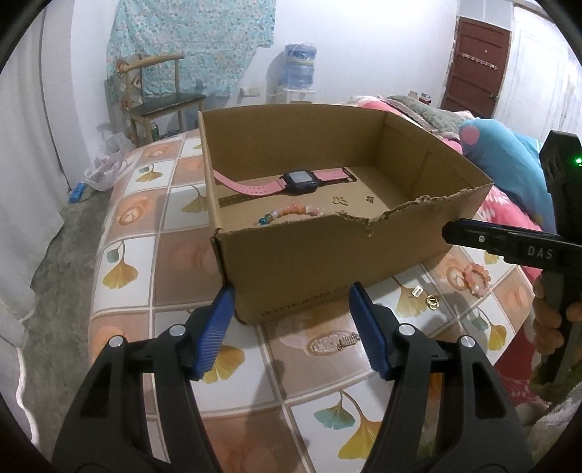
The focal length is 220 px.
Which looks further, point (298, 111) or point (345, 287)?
point (298, 111)

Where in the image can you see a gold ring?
(433, 301)

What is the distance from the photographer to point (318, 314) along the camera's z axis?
0.19m

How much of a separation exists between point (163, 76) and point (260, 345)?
2.01 metres

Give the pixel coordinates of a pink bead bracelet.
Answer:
(477,278)

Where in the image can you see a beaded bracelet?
(290,210)

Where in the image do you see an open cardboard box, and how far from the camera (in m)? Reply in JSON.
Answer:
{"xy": [327, 262], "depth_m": 0.143}

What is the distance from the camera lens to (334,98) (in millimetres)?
1989

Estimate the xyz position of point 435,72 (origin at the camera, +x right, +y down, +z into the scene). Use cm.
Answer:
(200.3, -224.1, 203.4)

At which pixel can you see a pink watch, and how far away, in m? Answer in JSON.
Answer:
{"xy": [291, 182], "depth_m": 0.299}

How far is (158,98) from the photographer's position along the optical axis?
42.98 inches

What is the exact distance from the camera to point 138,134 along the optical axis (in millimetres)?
1223

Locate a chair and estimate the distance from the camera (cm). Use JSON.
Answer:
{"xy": [162, 104], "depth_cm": 96.7}

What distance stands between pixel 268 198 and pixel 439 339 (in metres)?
0.27

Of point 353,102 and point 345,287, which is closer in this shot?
point 345,287

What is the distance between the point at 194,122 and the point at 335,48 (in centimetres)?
149.7

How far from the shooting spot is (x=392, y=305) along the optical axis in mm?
201

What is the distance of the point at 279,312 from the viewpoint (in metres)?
0.17

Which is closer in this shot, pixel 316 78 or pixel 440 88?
pixel 316 78

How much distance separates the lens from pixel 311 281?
154 mm

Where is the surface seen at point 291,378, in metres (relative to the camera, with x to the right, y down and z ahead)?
(-0.001, 0.114, 0.148)

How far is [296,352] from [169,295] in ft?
0.42

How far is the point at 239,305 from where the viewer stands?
14.5cm
